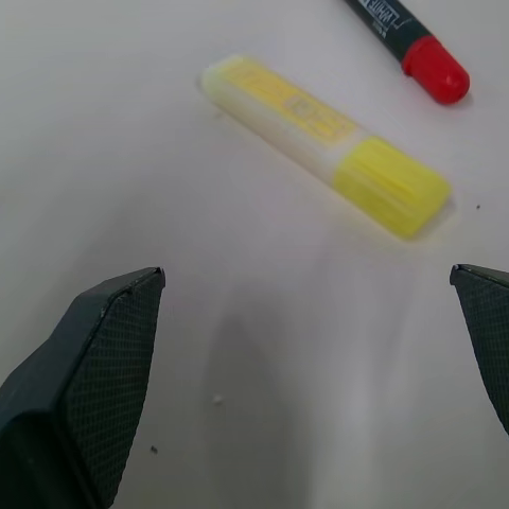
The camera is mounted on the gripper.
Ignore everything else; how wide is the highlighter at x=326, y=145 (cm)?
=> ~2.7 centimetres
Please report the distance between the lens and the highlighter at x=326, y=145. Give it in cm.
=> ~15.6 centimetres
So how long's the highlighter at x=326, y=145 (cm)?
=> ~11.4 centimetres
